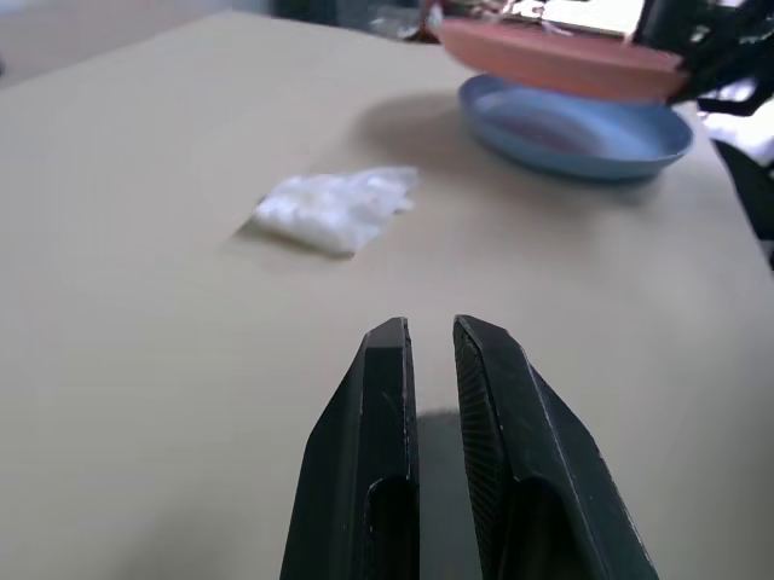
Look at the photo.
**Question:** What's the depth to the white tissue at x=334, y=214, in millimetres?
**Answer:** 274

**Question:** The white tissue at x=334, y=214 length, in millimetres?
**Answer:** 95

